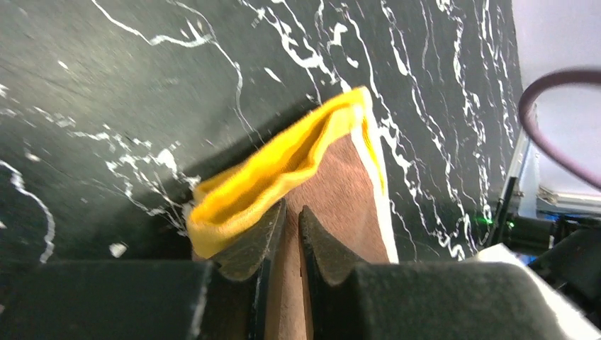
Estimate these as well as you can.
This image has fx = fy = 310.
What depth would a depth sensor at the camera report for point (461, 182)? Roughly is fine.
14 in
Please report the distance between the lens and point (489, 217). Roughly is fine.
18 in
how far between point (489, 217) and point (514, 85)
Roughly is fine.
9 in
